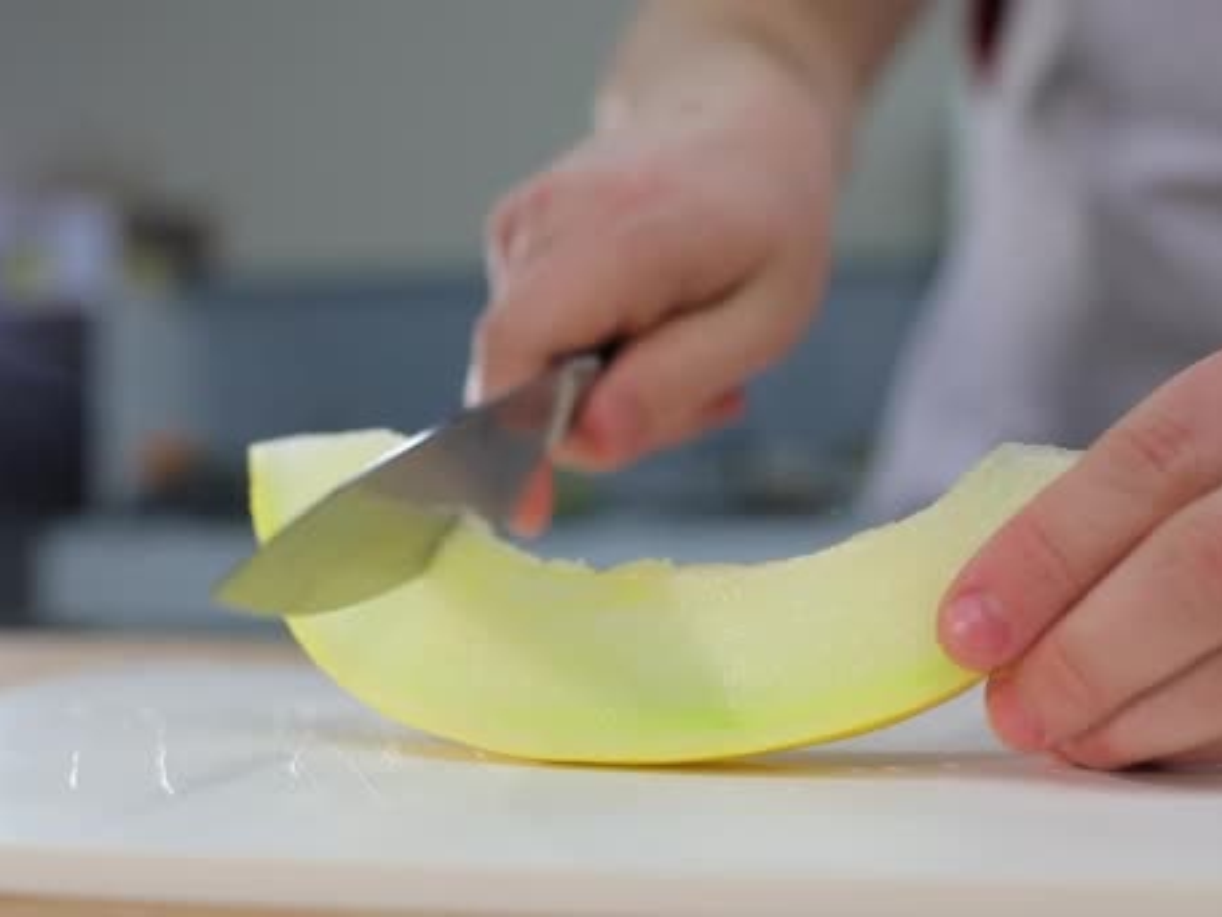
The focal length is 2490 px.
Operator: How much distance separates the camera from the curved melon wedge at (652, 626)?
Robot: 535 mm
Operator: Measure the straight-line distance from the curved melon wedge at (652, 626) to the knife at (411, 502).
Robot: 58 mm
